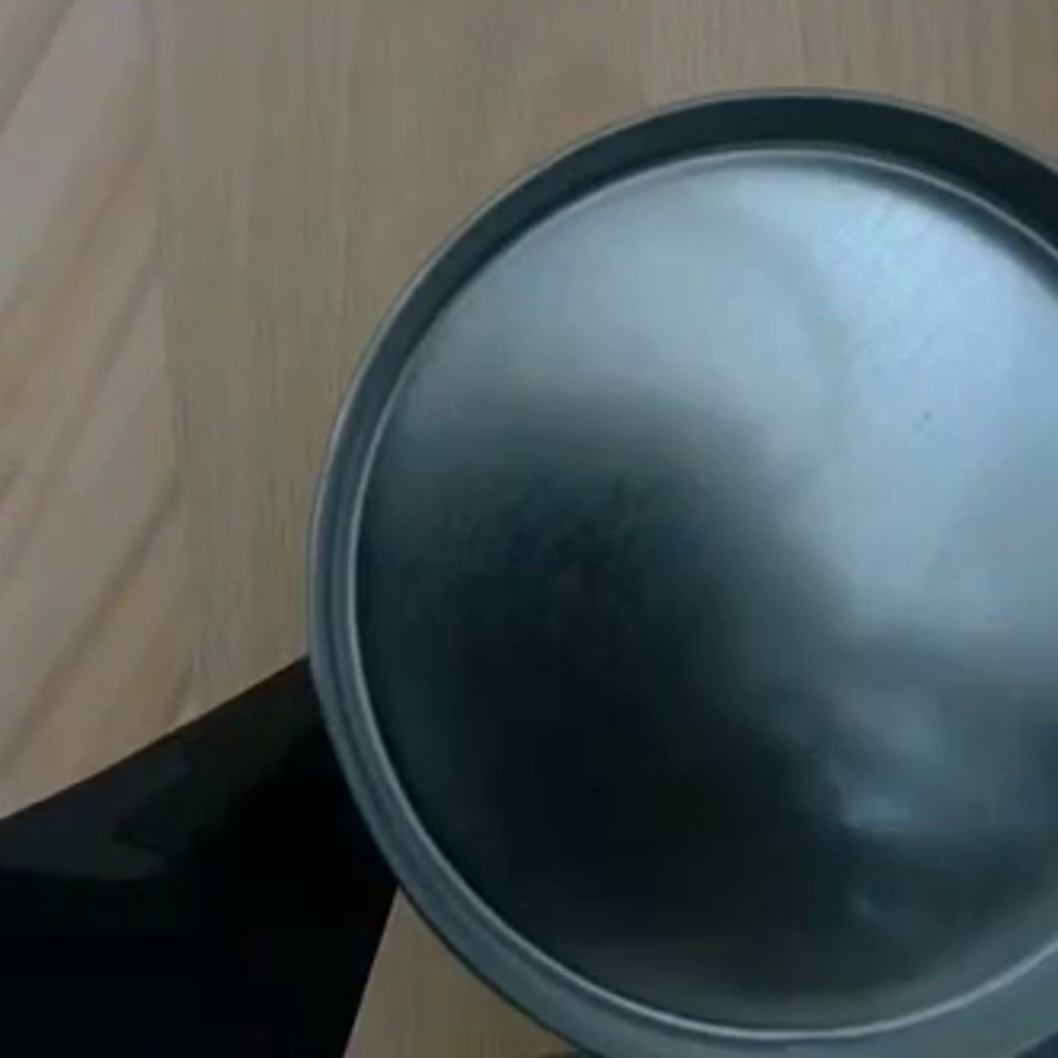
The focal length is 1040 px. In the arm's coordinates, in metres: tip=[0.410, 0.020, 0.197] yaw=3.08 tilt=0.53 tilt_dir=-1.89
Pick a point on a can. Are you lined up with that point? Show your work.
Can: at (800, 560)
Where the gripper would land: (758, 672)
Gap right in the picture ≈ -0.005 m (as if seen from straight overhead; perspective puts the point's pixel right of the landing spot)
Gap up in the picture ≈ 0.009 m
Picture right, in the arm's axes = (cos(yaw), sin(yaw)) = (cos(3.08), sin(3.08)) = (-0.998, 0.062)
Picture up, in the arm's axes = (-sin(yaw), cos(yaw)) = (-0.062, -0.998)
Move = gap right × picture right + gap up × picture up = -0.005 × (-0.998, 0.062) + 0.009 × (-0.062, -0.998) = (0.004, -0.009) m
Target = tip + move = (0.410, 0.020) + (0.004, -0.009) = (0.414, 0.011) m
Length of the move = √(0.004² + (-0.009)²) = 0.010 m
Lined up (within 0.02 m)? 0.010 < 0.02, so yes
